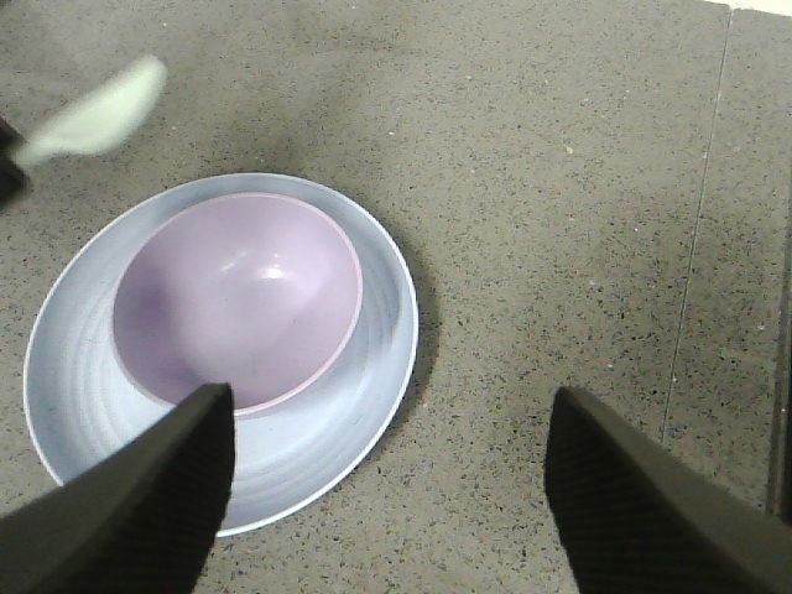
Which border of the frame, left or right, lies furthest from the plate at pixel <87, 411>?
Right.
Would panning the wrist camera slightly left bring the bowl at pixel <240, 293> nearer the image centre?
Yes.
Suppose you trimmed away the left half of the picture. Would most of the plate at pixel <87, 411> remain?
No.
